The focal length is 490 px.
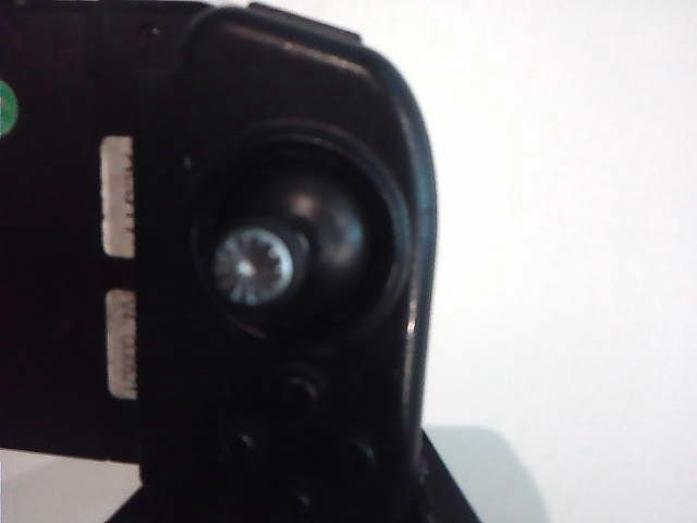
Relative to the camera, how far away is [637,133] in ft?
0.33

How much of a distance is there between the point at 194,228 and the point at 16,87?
4.2 centimetres

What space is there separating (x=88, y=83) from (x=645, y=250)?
0.361 ft

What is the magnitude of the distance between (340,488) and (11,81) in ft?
0.28

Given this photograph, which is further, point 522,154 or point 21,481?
point 21,481

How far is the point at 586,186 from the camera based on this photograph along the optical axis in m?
0.10

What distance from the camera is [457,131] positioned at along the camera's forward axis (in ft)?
0.34

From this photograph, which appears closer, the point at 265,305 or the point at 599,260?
the point at 265,305

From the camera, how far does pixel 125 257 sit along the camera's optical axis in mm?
86

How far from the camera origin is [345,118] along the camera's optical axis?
7.1cm

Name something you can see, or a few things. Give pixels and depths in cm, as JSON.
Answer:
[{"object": "remote control", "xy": [162, 361], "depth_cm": 7.8}]

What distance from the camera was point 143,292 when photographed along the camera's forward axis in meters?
0.08

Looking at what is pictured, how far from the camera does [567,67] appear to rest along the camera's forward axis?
9.8cm

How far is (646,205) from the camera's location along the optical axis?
4.02 inches

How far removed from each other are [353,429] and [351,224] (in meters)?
0.03

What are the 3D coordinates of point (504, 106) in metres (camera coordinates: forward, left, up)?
(0.101, -0.031, 0.031)

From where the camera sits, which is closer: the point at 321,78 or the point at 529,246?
the point at 321,78

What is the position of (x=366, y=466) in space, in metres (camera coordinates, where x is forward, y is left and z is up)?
(0.079, -0.002, -0.033)
